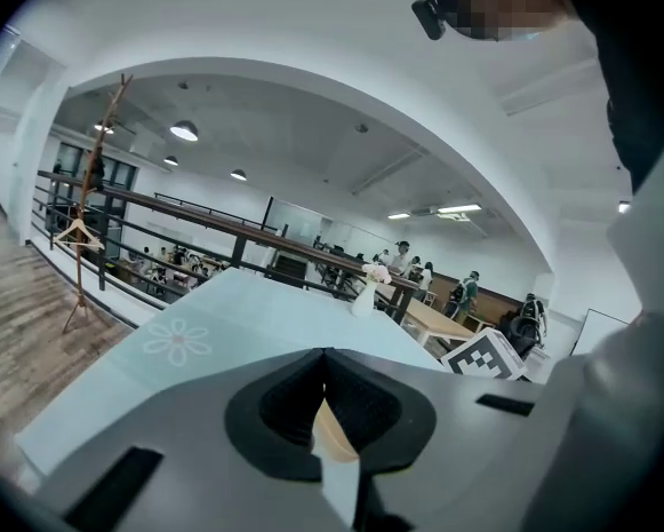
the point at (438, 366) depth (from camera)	0.60 m
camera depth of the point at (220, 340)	0.36 m
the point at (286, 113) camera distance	2.91 m
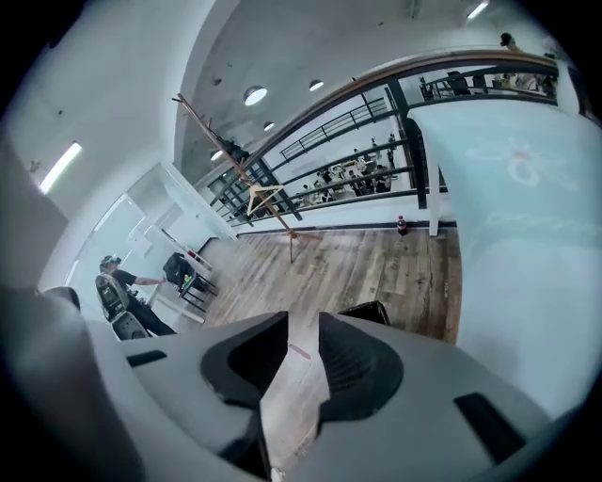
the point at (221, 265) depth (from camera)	2.50 m
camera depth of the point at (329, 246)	1.25 m
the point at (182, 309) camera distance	1.36 m
